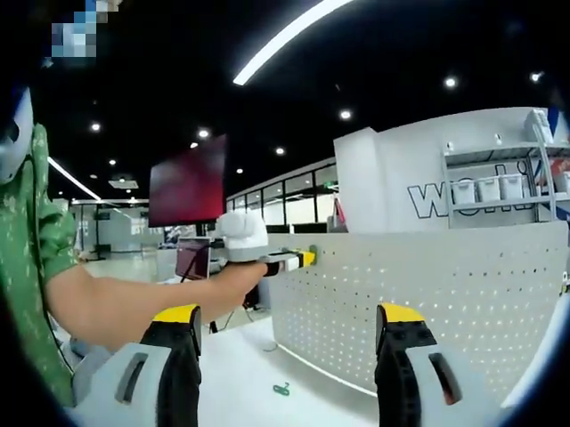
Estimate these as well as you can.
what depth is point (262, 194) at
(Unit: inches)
That's 219.7in.

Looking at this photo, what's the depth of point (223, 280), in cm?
It's roughly 24.4cm from the lens.

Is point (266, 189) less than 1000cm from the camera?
Yes.

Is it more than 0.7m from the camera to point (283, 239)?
No.

